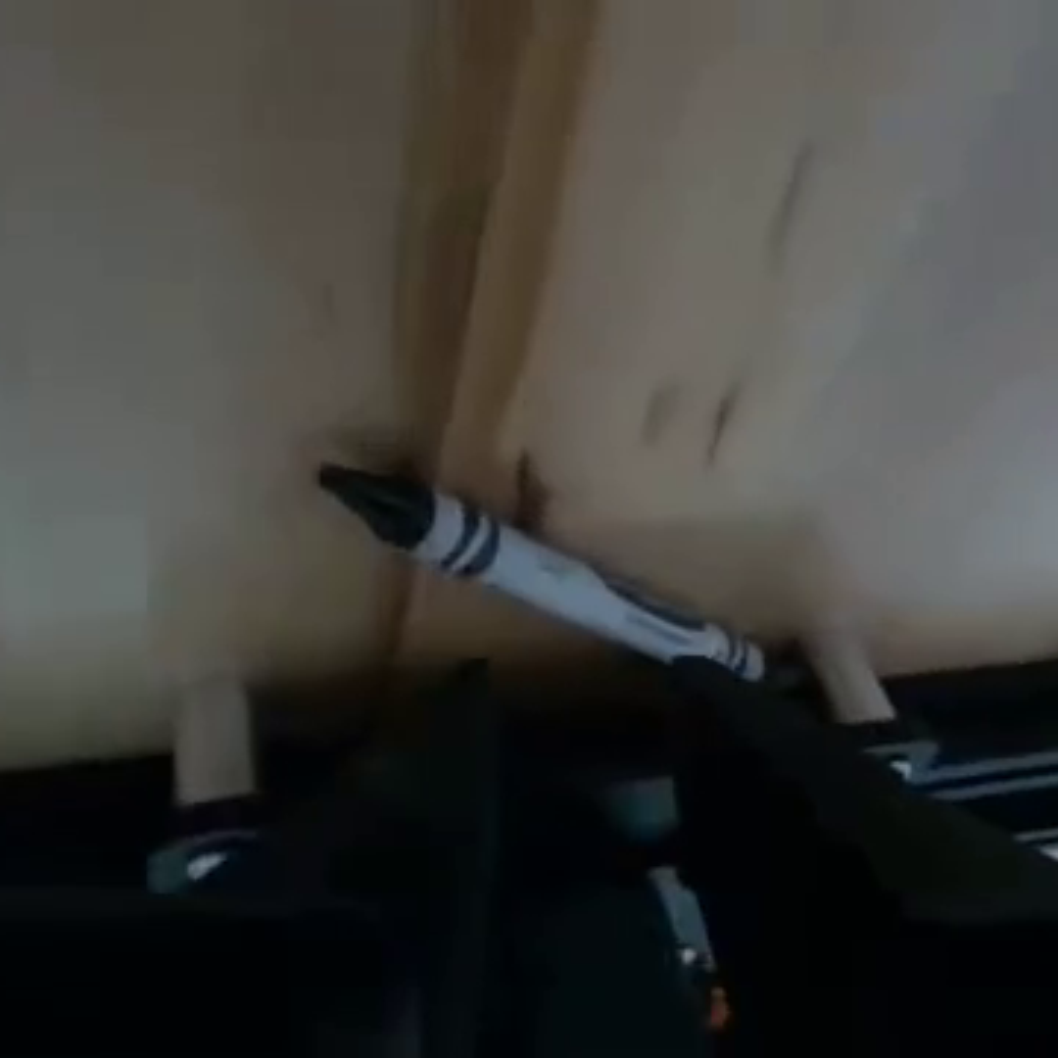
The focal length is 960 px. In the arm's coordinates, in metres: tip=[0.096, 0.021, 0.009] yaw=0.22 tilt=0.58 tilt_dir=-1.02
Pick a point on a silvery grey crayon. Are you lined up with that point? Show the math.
Silvery grey crayon: pixel (427, 524)
Where the gripper would land: (546, 585)
Offset right in the picture ≈ -0.015 m
Offset up in the picture ≈ 0.015 m
Picture right, in the arm's axes = (cos(yaw), sin(yaw)) = (cos(0.22), sin(0.22)) = (0.976, 0.218)
Picture up, in the arm's axes = (-sin(yaw), cos(yaw)) = (-0.218, 0.976)
Move = offset right * picture right + offset up * picture up = -0.015 * (0.976, 0.218) + 0.015 * (-0.218, 0.976) = (-0.018, 0.011) m
Target = tip + move = (0.096, 0.021) + (-0.018, 0.011) = (0.078, 0.032) m
Length of the move = sqrt((-0.018)^2 + 0.011^2) = 0.021 m
Lined up (within 0.02 m)? 0.021 >= 0.02, so no
